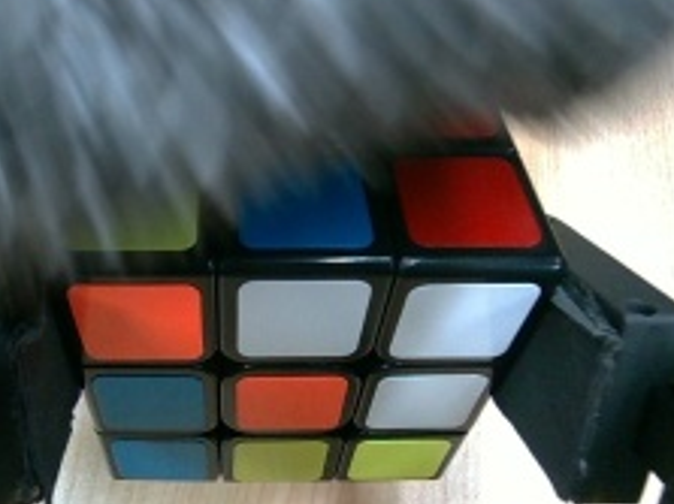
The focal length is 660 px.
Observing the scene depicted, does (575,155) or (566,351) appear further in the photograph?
(575,155)

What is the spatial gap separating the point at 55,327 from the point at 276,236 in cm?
3.0

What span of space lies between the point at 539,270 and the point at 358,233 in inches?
0.86

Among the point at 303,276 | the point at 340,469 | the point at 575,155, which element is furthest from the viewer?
the point at 575,155

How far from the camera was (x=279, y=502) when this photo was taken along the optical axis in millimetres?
145

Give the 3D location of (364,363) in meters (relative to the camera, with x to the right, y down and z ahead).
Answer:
(0.003, 0.015, 0.090)

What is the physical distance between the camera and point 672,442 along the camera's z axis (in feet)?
0.246

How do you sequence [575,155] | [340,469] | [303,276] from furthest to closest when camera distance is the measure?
1. [575,155]
2. [340,469]
3. [303,276]

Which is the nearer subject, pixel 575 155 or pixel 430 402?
pixel 430 402

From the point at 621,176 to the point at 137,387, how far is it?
146 mm

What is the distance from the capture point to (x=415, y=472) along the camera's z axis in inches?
4.44

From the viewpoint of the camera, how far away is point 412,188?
86 millimetres

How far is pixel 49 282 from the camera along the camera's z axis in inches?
2.94

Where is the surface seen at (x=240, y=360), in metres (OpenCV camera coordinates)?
(-0.013, 0.015, 0.087)

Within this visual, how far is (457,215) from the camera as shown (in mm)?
85

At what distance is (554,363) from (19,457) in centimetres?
6.5

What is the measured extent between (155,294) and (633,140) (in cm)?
15.6

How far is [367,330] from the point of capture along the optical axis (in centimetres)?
8.6

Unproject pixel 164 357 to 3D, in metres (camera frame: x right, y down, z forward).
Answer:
(-0.023, 0.014, 0.085)

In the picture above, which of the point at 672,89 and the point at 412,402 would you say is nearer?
the point at 412,402

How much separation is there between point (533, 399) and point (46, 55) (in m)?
0.072

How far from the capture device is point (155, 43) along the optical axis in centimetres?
6.7

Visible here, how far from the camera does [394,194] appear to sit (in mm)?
85
